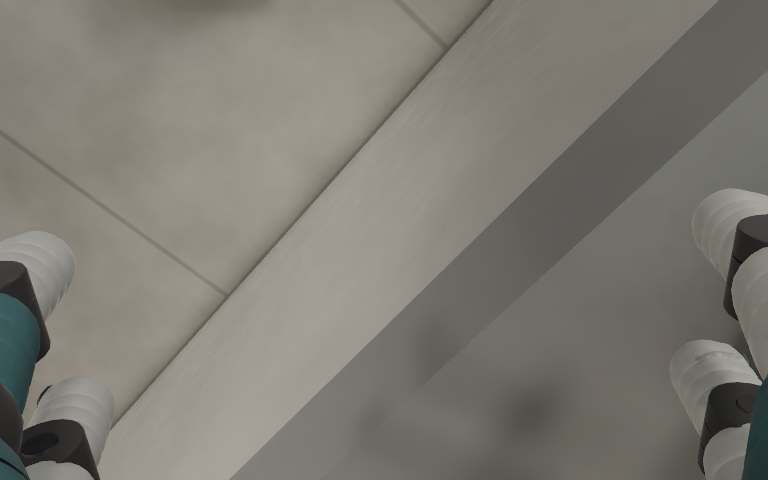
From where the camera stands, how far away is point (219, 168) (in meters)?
1.032

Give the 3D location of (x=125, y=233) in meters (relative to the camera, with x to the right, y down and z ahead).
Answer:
(-0.468, -0.012, 1.076)

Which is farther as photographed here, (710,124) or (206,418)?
(206,418)

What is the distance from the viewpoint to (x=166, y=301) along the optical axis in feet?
3.707

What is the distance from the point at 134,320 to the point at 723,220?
1176 millimetres

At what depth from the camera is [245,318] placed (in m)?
0.836

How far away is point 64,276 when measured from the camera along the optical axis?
121 mm

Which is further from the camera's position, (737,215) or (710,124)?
(710,124)

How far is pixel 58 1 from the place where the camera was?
927mm

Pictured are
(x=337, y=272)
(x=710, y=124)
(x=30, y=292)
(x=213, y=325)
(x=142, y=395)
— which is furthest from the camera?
(x=142, y=395)

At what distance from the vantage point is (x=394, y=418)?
7.98 inches

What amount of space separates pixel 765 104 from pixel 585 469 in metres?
0.133

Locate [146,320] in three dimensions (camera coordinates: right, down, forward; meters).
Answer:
(-0.457, 0.155, 1.145)

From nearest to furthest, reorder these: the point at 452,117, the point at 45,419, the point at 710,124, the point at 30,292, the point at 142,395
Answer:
the point at 30,292 → the point at 45,419 → the point at 710,124 → the point at 452,117 → the point at 142,395

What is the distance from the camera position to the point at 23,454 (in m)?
0.115

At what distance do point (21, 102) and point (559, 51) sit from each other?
898 millimetres

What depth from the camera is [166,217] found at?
3.495 feet

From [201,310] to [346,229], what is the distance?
0.560m

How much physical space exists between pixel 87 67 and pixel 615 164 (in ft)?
3.236

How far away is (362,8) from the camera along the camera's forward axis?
936 mm

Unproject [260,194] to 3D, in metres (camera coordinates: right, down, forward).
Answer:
(-0.218, -0.080, 1.051)

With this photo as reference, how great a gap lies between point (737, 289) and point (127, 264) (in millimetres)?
1135

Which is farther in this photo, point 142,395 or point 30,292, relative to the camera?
point 142,395
